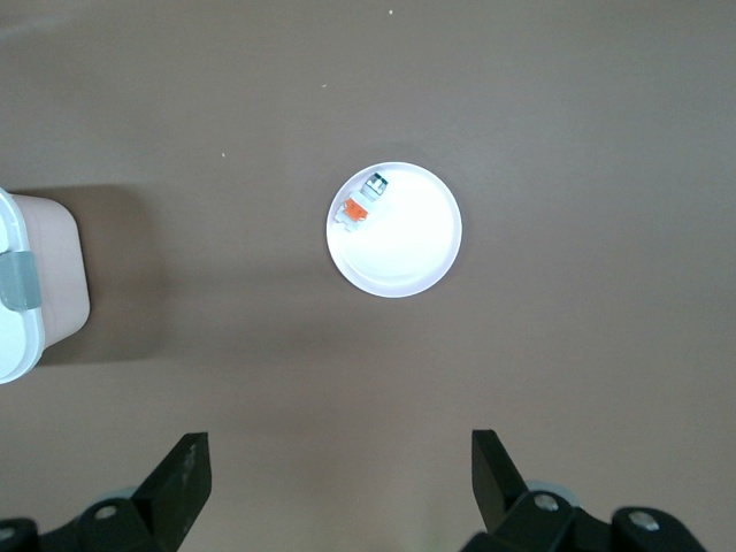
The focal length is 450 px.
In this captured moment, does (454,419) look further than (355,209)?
Yes

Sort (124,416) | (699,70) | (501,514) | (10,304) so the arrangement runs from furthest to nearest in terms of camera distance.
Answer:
(124,416), (699,70), (10,304), (501,514)

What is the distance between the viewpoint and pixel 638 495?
67.8cm

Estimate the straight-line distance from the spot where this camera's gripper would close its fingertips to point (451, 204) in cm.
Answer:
48.4

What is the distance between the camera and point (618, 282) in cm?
62.9

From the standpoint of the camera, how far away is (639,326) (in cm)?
63.8

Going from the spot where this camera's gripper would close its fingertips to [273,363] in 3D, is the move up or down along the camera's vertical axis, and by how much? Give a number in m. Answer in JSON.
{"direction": "down", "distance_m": 0.067}

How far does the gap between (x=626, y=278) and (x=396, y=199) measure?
13.61 inches

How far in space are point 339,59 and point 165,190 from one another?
30.1cm

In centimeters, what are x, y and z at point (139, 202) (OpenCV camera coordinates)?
(-32.6, -10.6, 62.5)

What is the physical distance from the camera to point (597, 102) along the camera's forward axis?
593 mm

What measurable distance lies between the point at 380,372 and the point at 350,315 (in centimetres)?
9.5

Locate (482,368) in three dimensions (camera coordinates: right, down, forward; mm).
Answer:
(164, 133, 652)

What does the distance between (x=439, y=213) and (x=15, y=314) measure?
20.62 inches

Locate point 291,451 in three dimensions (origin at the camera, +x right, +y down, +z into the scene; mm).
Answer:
(-121, 265, 678)

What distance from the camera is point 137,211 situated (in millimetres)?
627

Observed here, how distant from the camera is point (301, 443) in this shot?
0.676m

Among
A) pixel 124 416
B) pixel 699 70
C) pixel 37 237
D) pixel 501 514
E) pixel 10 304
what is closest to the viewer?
pixel 501 514

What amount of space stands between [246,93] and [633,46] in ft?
1.699

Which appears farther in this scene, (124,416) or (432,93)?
(124,416)

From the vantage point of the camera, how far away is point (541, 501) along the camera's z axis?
104 mm

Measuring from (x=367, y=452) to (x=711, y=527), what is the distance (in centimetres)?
54.4

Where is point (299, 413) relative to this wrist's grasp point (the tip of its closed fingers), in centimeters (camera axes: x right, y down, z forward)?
(-9.6, 14.4, 50.4)

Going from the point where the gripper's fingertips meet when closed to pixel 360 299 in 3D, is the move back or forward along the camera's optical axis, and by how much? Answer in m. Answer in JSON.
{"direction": "forward", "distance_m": 0.476}

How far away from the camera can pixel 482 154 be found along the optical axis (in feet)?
1.990

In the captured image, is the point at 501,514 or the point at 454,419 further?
the point at 454,419

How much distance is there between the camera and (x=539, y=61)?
0.587 m
